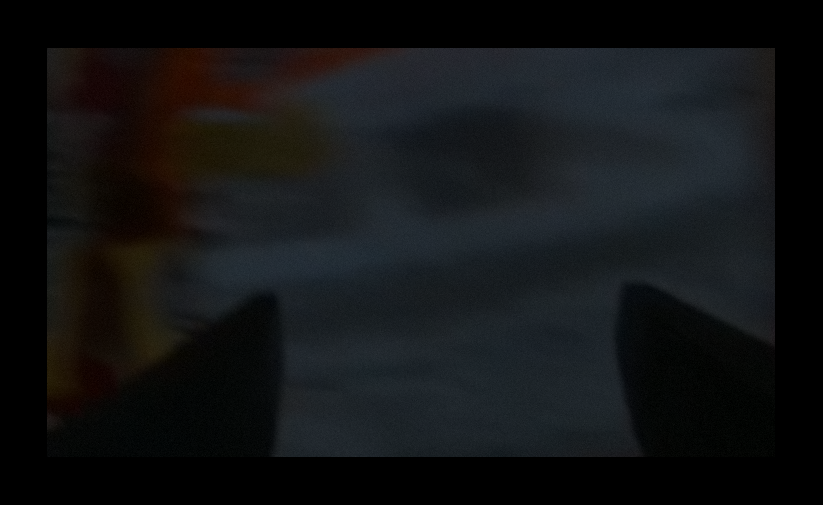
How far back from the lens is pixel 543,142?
14.4 centimetres

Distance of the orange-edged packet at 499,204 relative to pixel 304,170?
3.8 centimetres

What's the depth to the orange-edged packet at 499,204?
14.7 centimetres

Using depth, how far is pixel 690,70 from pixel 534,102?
3.2 centimetres

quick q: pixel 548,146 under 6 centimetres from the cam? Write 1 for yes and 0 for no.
0

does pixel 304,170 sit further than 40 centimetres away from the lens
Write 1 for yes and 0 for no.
0

